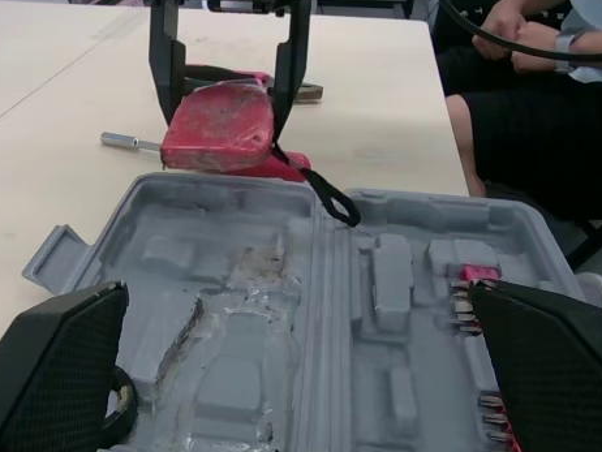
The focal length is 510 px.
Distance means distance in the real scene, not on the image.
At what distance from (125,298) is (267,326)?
0.506 feet

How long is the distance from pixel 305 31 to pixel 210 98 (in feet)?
0.204

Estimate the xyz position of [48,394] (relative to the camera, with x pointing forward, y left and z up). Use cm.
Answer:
(6.3, 3.3, -2.2)

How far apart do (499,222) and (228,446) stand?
21.0cm

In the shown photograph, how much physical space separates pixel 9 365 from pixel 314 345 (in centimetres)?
17.3

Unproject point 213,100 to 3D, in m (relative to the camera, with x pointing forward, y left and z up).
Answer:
(0.282, 0.049, 0.068)

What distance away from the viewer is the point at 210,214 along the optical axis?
0.315 m

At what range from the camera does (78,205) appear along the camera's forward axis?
331 mm

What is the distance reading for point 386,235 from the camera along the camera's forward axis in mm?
287

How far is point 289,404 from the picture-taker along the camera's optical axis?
20.9cm

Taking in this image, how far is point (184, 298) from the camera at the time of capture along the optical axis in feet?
0.810

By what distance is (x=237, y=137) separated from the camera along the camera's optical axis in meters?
0.260

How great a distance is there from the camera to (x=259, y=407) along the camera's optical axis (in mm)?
206

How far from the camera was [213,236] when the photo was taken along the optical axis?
0.297m

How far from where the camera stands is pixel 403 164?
396mm

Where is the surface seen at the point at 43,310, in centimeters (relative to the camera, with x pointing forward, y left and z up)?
(7.3, 3.8, -1.3)

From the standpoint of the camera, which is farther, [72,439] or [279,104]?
[279,104]

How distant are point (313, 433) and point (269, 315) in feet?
0.228

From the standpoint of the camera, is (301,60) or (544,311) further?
(301,60)

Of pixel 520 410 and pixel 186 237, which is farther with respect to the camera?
pixel 186 237

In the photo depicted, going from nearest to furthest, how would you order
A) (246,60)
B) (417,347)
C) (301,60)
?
1. (417,347)
2. (301,60)
3. (246,60)

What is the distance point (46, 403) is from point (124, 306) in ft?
0.105

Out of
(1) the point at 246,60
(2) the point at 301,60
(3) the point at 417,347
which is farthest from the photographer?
(1) the point at 246,60
